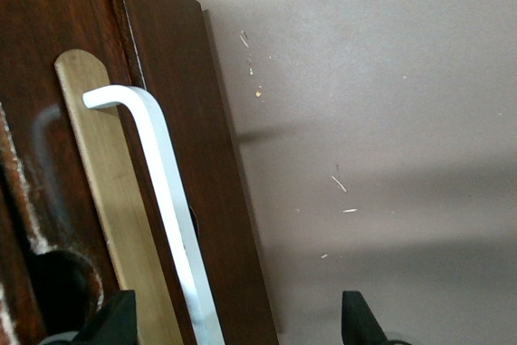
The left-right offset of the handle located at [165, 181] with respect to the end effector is 0.032 m left.
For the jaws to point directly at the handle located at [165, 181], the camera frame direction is up.
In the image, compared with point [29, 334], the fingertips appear higher.
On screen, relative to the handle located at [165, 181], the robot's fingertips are lower.
